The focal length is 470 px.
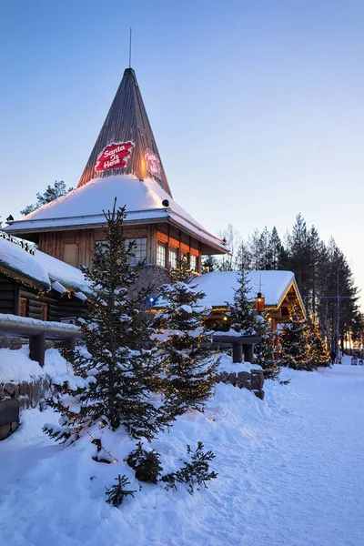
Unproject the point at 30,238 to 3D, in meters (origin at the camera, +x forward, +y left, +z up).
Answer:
(26.02, 8.34, 1.88)

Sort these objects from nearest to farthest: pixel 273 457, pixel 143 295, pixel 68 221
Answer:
pixel 143 295
pixel 273 457
pixel 68 221

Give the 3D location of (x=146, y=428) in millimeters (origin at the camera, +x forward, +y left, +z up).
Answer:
(4891, 362, -1605)

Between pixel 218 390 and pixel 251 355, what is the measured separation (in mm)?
3687

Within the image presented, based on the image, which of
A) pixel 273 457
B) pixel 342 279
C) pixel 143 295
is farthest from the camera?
pixel 342 279

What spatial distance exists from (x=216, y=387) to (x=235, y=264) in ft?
144

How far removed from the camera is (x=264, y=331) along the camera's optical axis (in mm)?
14547

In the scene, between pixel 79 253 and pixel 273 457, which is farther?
pixel 79 253

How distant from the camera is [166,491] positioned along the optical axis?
4.49 m

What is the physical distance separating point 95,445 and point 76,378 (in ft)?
2.19

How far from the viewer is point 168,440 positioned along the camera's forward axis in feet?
20.4

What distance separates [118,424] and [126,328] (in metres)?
0.99

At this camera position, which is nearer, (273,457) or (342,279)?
(273,457)

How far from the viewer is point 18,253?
10336mm

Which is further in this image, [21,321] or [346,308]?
[346,308]

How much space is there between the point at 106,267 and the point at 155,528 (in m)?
2.64

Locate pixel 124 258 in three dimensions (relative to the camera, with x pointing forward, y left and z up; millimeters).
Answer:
(5305, 648, 158)

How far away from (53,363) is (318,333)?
25.0 metres

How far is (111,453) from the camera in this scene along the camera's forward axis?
4.53 m

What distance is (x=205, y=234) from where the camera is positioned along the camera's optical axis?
26797mm

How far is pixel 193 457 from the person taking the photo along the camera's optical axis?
4988 millimetres

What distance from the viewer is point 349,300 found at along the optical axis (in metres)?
55.3

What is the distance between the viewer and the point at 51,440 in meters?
5.49
